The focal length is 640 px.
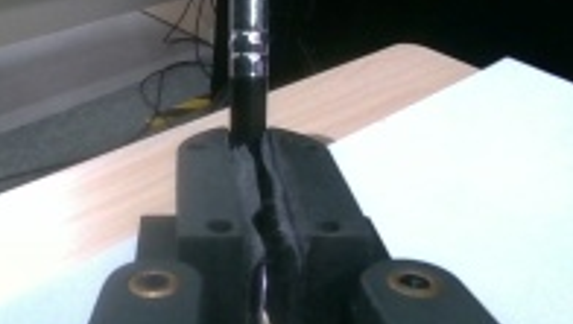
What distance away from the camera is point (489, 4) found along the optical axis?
3.801ft

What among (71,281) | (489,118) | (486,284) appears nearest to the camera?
(71,281)

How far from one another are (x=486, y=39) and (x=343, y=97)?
72.7 centimetres

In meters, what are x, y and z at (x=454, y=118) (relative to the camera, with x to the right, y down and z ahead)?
(0.125, -0.034, 0.509)

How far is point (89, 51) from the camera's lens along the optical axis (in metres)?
1.768

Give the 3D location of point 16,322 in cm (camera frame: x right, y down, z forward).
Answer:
(-12.5, 7.5, 27.9)

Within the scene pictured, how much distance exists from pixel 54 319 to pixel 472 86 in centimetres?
40.3

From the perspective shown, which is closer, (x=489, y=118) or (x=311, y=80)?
(x=489, y=118)

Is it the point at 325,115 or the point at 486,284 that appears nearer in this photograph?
the point at 486,284

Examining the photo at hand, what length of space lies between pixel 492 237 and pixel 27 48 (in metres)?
1.475

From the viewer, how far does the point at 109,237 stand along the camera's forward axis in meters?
0.361

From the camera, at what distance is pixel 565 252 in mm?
390

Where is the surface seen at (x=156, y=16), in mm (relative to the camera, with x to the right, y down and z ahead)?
(-415, -463, 1963)

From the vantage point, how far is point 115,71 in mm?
1872

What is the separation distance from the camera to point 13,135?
5.186ft

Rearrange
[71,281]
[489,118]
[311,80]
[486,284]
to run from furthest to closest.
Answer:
[311,80]
[489,118]
[486,284]
[71,281]

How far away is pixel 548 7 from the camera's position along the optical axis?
1.085 m

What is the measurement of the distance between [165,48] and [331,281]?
2006 millimetres

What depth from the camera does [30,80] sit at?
1.634 meters

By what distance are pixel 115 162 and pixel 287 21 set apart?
1.097 meters

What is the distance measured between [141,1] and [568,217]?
150.2 cm

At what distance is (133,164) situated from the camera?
1.401 ft
